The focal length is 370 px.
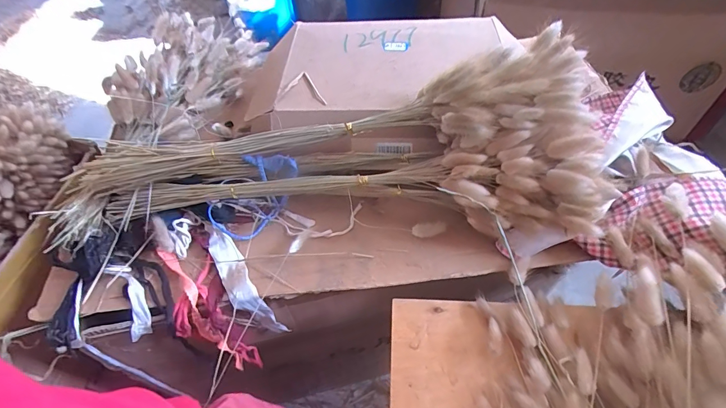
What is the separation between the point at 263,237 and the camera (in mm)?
508

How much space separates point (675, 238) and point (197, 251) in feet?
1.86

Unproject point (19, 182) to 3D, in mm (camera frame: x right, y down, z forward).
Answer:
(-546, -34, 592)

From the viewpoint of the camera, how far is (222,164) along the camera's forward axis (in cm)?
49.5

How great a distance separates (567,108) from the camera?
372mm

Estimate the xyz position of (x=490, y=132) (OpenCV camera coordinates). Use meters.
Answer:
(0.134, -0.075, 0.391)

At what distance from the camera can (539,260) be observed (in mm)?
444

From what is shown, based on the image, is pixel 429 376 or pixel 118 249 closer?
pixel 429 376

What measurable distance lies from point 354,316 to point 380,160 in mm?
243

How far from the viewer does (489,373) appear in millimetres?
403

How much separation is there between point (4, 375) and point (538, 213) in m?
0.43

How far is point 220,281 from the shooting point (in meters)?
0.45

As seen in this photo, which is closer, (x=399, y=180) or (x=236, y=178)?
(x=399, y=180)

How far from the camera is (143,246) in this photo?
0.47 m

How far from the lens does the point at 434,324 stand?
0.44m

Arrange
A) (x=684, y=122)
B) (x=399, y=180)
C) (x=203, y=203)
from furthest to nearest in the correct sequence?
(x=684, y=122)
(x=203, y=203)
(x=399, y=180)

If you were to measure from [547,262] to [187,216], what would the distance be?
1.525 feet

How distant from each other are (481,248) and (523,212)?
0.07m

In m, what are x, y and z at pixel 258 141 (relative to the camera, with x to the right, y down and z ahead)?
(-0.126, -0.075, 0.448)

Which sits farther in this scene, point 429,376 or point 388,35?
point 388,35

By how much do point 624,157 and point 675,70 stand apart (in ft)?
2.57

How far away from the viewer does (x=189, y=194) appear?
1.595 feet

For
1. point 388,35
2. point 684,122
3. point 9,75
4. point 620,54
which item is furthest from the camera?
point 9,75
